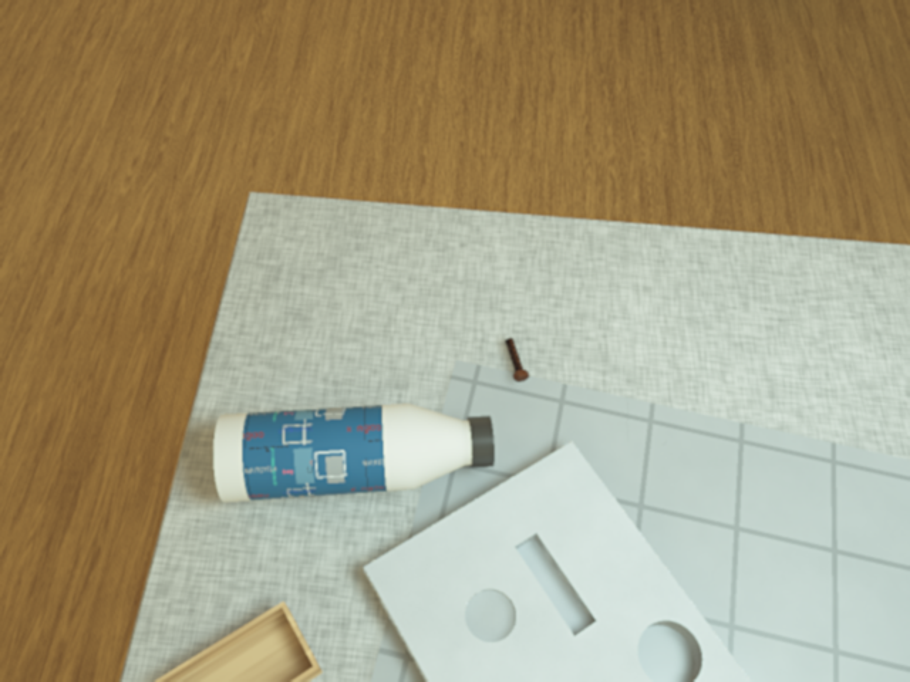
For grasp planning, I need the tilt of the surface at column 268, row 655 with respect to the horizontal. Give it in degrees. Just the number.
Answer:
0
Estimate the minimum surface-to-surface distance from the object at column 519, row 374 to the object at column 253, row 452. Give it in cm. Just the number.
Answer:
4.4
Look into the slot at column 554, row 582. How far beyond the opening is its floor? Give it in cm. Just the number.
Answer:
1.1
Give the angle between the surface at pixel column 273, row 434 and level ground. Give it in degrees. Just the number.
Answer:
5
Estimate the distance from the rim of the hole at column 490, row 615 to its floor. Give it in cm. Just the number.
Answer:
0.4
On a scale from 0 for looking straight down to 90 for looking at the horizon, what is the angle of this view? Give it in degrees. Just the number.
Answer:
30
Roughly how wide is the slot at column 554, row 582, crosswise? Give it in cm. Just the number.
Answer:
1.5
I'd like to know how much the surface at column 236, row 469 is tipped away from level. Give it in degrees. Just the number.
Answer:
38
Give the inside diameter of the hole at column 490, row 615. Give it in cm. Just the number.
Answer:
2.8
